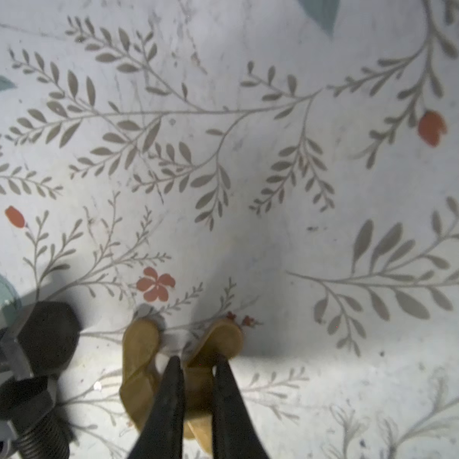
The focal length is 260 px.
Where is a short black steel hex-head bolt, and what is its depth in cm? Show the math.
Pixel: (30, 348)
Edge pixels: (11, 324), (47, 375)
Size in pixels = √((47 − 11)² + (375 − 324)²) = 62 px
Actual size ≈ 2.1 cm
Distance = focal length × actual size / size in pixels = 260 × 2.1 / 62 = 8.8 cm
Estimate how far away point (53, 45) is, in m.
0.095
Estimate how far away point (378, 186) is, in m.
0.088
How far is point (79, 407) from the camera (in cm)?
11.7
